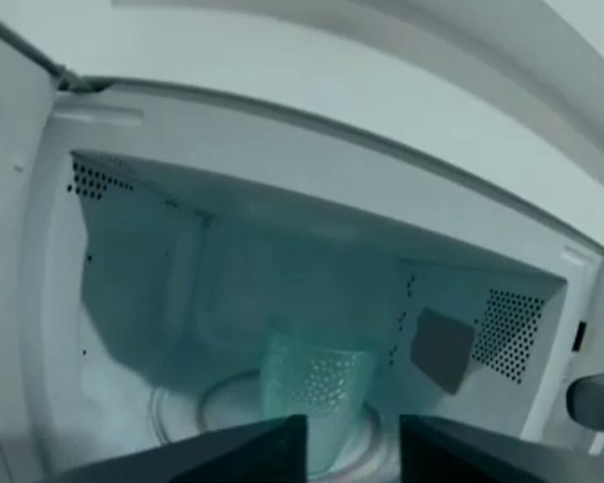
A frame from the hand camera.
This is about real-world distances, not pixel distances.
Prompt: What is the direct line distance between the spot at [309, 89] and the spot at [229, 82]?
Response: 116 mm

Prompt: Has the spot at [287, 69] got more than 700 mm of space between it and the camera?
Response: no

Prompt: Estimate how far the spot at [592, 217] lies from the spot at [386, 328] in the physical scene.
Response: 617 mm

Prompt: distance from the spot at [287, 69] to the spot at [197, 350]?
Response: 410 mm

Prompt: Say the depth of the spot at [309, 89].
Response: 396 mm

Prompt: What's the distance to the spot at [325, 265] from the camera position?
Response: 359 mm

Prompt: How far into the scene is the spot at [229, 82], counting from the camera?
Response: 388 mm

